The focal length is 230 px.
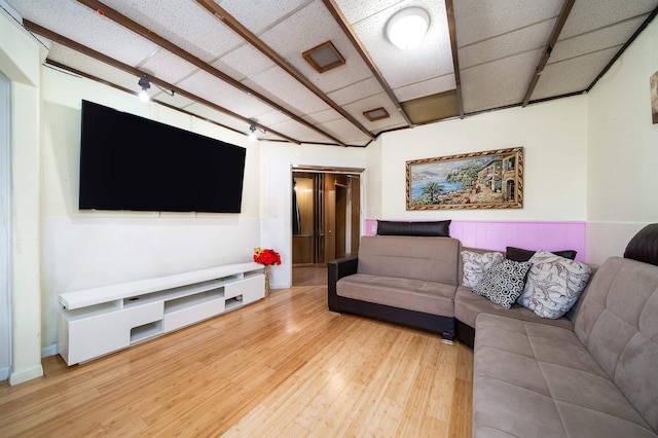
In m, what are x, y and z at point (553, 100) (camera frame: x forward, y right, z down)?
(2.45, 2.40, -1.27)

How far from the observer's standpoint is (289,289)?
12.3 feet

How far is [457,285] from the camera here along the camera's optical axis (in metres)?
2.53

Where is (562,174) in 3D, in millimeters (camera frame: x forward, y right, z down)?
(2428, 2481, -474)

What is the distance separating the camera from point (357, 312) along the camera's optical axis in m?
2.60

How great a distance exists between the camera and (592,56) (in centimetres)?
181

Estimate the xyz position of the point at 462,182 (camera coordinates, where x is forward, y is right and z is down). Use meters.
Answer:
(2.91, 1.69, -0.46)

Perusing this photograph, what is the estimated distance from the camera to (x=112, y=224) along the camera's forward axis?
7.23ft

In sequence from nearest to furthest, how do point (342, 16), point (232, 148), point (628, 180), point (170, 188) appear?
point (342, 16) < point (628, 180) < point (170, 188) < point (232, 148)

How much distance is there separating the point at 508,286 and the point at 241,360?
223 centimetres

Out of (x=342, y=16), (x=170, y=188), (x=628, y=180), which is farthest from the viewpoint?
(x=170, y=188)

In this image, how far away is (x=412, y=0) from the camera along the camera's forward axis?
51.8 inches

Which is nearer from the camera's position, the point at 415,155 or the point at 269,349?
the point at 269,349

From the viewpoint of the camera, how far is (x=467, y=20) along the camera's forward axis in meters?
1.46

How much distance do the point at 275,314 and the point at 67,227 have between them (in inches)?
82.0

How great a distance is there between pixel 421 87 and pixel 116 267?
3455 mm

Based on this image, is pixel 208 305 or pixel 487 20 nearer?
pixel 487 20

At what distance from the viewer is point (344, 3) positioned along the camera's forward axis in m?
1.33

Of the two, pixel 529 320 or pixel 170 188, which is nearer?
pixel 529 320

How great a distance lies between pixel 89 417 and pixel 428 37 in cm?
320

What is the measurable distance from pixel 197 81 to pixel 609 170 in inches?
146

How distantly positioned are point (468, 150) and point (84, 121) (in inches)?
154

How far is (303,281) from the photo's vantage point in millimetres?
4238
